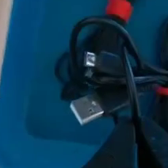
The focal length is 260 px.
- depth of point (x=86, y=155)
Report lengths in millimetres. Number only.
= 216
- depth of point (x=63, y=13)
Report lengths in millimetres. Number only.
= 236
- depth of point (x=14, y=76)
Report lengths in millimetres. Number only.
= 208
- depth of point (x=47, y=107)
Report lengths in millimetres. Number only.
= 237
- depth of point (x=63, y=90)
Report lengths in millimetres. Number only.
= 207
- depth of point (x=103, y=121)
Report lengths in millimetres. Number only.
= 238
